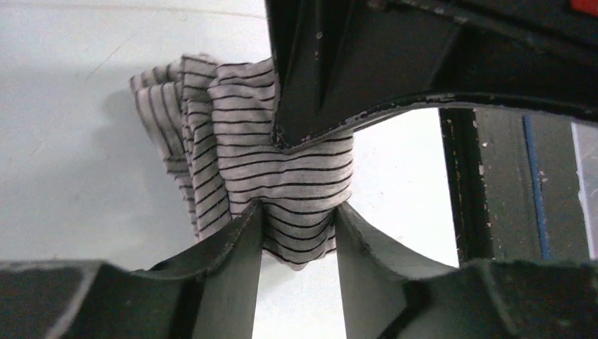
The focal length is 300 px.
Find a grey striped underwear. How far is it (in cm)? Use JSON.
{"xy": [204, 99], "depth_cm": 14.1}
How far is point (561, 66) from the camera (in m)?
0.05
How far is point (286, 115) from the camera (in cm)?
12.4
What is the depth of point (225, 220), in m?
0.15
